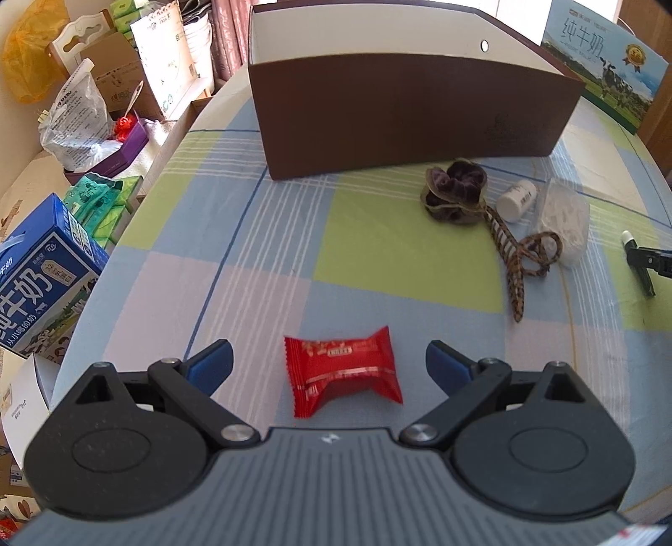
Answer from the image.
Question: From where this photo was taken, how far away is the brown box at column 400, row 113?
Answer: 9.4 in.

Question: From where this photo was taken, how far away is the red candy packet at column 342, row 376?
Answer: 6.4 in.

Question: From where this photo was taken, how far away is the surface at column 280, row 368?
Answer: 7.7 in.

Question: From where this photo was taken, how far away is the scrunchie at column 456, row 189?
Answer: 9.0 in.

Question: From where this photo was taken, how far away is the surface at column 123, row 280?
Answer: 9.1 in.

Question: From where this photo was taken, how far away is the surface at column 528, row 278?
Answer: 8.9 in.

